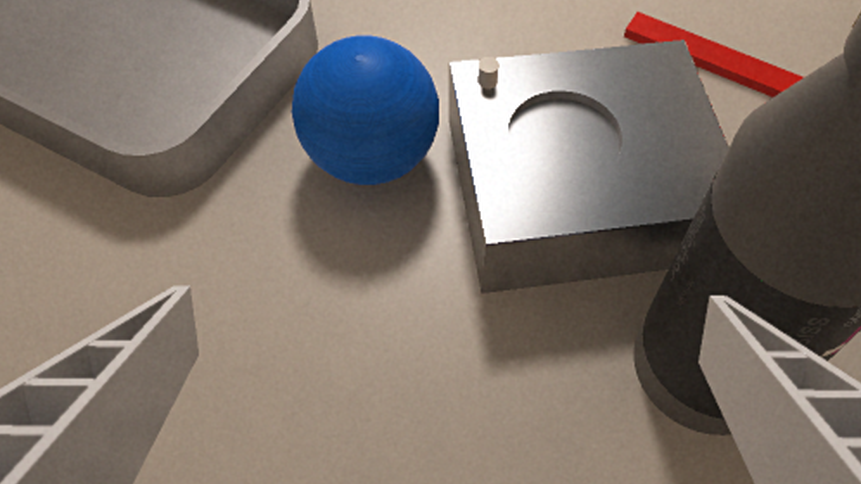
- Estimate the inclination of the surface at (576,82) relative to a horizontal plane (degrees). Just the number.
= 1
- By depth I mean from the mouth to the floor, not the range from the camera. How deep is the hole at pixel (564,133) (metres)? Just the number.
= 0.004
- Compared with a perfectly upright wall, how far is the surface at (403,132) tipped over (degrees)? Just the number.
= 24
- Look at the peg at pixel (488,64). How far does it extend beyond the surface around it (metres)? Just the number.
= 0.008
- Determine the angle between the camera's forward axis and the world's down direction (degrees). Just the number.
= 32
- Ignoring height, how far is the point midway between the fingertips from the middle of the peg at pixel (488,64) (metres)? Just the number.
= 0.138
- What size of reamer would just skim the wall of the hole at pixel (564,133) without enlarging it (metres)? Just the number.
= 0.041
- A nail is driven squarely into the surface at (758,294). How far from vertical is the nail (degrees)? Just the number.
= 90
